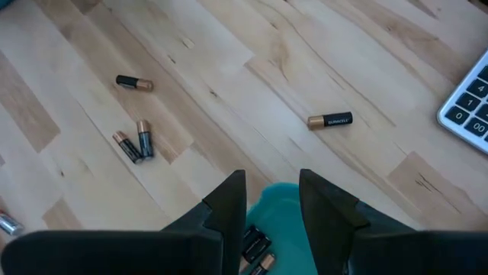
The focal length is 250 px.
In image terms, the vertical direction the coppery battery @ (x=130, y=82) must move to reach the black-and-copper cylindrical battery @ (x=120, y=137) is down.
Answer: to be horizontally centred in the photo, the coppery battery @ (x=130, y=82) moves right.
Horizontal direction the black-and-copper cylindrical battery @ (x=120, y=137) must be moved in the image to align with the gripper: right.
